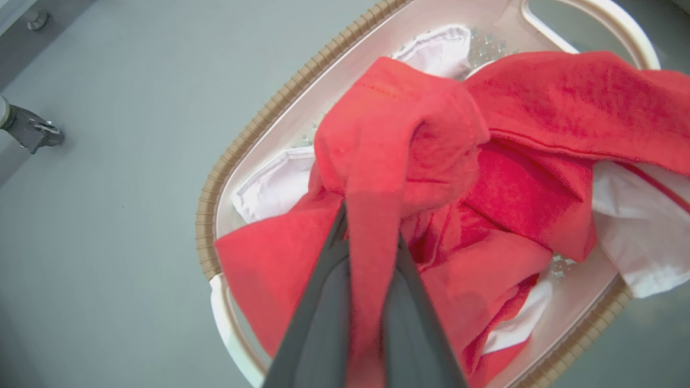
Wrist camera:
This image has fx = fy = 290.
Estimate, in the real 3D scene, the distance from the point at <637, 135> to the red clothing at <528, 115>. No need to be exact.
5 centimeters
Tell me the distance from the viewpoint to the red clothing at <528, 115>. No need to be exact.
16 centimeters
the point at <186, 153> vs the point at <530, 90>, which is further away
The point at <186, 153>
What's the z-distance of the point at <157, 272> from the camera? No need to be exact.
36 centimeters
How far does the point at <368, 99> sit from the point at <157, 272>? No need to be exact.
37 centimeters
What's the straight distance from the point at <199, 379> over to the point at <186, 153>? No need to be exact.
27 centimeters
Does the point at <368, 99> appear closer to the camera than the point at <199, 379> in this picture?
Yes
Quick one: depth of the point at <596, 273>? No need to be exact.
17 centimeters
